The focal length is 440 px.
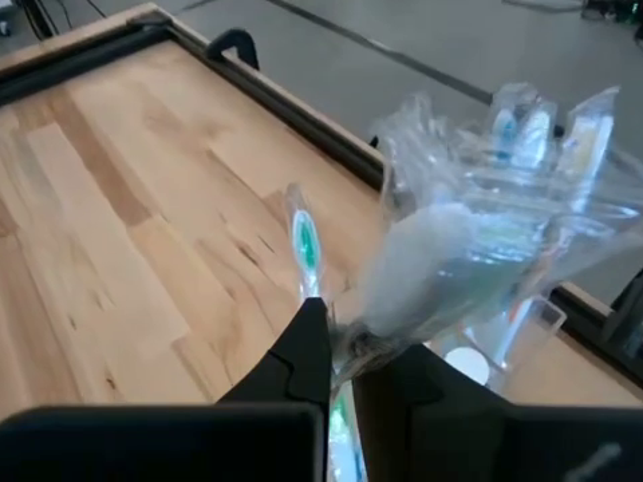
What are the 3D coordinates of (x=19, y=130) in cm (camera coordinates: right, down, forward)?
(-41.2, -15.1, 56.7)

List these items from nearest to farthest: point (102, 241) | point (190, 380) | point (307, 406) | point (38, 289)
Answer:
point (307, 406)
point (190, 380)
point (38, 289)
point (102, 241)

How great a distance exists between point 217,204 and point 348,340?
1.270ft

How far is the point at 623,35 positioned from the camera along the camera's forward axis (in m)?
2.285

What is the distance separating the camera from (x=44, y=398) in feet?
1.068

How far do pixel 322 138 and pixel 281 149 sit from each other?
5.0 centimetres

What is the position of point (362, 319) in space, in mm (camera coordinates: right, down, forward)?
(8, 16, 89)

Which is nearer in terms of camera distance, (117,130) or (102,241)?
(102,241)

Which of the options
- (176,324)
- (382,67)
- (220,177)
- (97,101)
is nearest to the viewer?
(176,324)

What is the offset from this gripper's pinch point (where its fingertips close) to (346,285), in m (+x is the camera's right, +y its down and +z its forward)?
(0.017, 0.020, 0.270)

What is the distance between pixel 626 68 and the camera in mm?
2088

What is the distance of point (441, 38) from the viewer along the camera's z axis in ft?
7.790

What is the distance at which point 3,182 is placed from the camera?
49.7 centimetres

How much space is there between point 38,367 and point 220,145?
30.2cm

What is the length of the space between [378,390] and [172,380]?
0.299 metres

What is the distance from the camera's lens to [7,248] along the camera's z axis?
1.410 feet

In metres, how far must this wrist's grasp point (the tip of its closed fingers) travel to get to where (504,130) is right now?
0.165

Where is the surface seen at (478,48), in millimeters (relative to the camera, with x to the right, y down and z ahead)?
(809, -991, 2278)

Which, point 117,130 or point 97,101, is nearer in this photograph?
point 117,130

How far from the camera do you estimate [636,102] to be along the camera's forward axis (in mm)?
1918

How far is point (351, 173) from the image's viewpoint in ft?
1.552

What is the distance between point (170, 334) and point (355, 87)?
1961 millimetres

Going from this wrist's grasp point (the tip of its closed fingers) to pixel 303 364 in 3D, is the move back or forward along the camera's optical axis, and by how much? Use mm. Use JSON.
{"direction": "back", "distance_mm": 40}

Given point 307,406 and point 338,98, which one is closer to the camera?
point 307,406

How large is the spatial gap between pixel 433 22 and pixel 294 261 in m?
2.541

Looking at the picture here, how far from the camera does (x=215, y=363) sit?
0.339 meters

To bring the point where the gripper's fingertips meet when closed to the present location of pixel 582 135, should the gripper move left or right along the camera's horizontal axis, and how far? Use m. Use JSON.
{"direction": "right", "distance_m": 0.122}
